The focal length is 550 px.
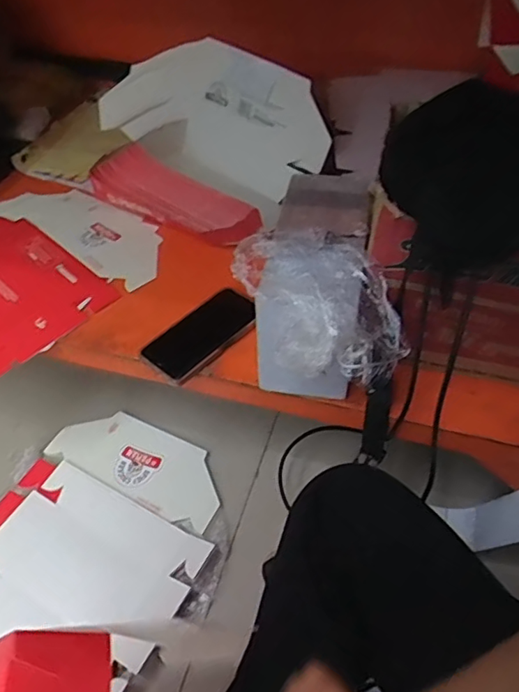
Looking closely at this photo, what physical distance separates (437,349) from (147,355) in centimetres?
35.7

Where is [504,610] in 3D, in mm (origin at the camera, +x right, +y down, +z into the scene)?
(240, 258, 542)

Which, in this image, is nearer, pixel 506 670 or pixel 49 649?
pixel 49 649

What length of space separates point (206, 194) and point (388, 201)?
32.0cm

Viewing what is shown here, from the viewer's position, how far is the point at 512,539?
0.65 meters

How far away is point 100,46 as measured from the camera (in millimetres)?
1294

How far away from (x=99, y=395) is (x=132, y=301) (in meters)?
0.20

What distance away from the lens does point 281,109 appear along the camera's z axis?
79.0 centimetres

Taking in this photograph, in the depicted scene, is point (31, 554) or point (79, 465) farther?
point (79, 465)

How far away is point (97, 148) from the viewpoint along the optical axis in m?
1.03

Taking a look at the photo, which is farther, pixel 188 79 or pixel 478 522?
pixel 188 79

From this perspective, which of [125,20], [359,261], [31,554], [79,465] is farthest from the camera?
[125,20]

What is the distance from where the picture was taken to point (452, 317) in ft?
1.92

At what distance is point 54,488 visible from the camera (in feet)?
2.63

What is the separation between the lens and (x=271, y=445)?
32.15 inches

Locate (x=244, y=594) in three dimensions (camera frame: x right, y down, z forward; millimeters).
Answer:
(-19, 315, 702)

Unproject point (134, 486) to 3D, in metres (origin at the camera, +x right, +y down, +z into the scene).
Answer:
(-0.182, 0.204, 0.805)

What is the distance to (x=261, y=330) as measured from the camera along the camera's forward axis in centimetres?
58.1

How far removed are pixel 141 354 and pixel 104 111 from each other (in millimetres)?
482

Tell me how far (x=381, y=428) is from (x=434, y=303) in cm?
17.4

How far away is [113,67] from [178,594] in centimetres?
97.4

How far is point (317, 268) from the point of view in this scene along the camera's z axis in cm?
56.3

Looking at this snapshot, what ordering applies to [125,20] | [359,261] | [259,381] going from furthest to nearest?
[125,20] > [259,381] > [359,261]
